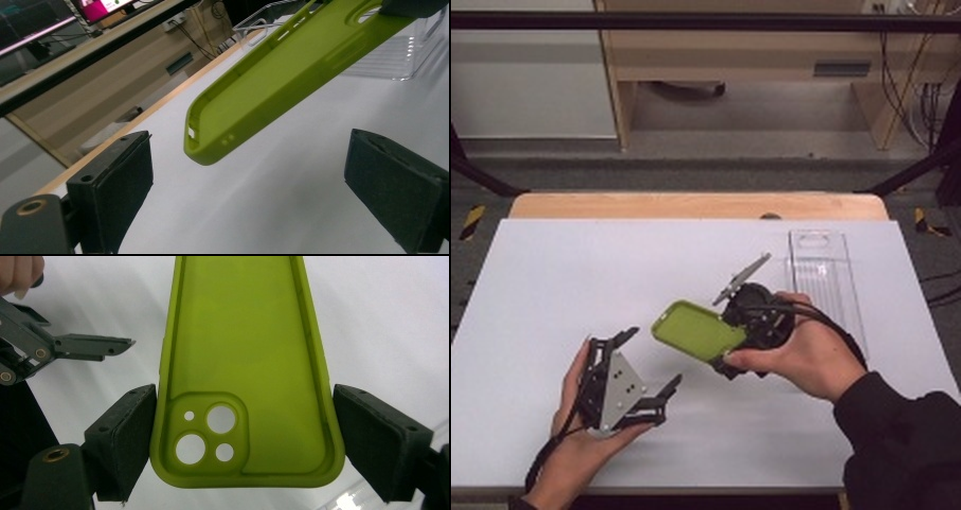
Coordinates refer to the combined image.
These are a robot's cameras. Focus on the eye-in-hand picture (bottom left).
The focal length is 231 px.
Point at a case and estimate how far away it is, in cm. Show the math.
Location: (244, 351)
Endpoints: (159, 372), (327, 372)
Size in the image = 327 − 159 = 168 px
Actual size ≈ 6.7 cm
Distance = focal length × actual size / size in the image = 231 × 6.7 / 168 = 9.2 cm
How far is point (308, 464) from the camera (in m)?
0.083
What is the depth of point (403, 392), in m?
0.215
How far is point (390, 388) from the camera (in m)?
0.216
